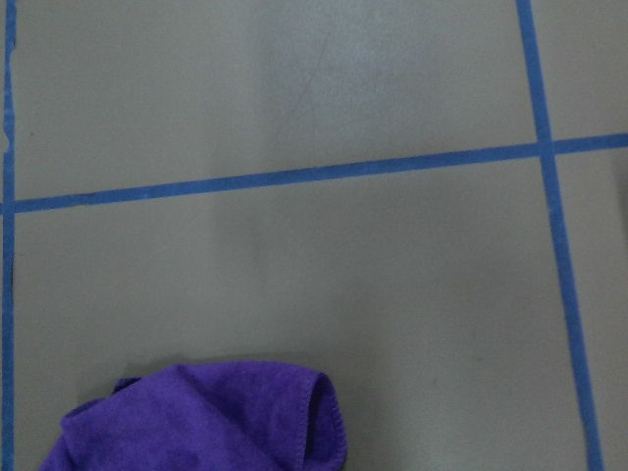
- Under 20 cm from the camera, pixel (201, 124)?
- No
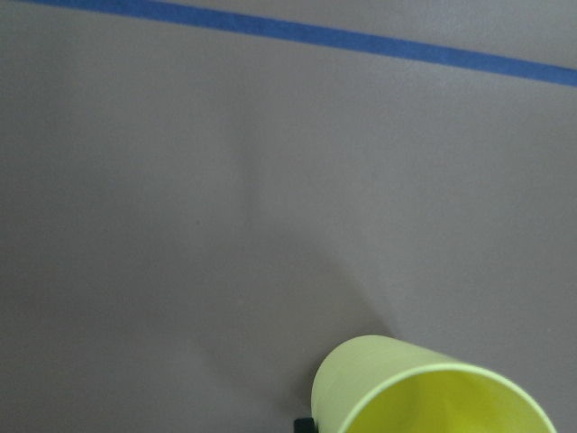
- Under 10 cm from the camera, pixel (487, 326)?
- No
